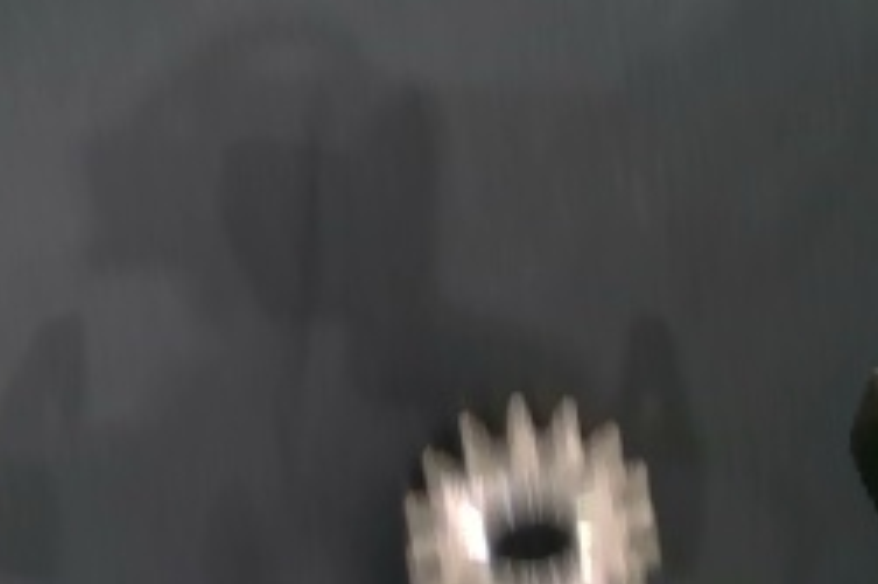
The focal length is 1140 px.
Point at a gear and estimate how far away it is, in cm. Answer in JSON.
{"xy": [529, 512], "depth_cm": 18.6}
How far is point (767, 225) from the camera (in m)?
0.196
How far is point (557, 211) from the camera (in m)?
0.196
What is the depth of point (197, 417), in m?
0.207
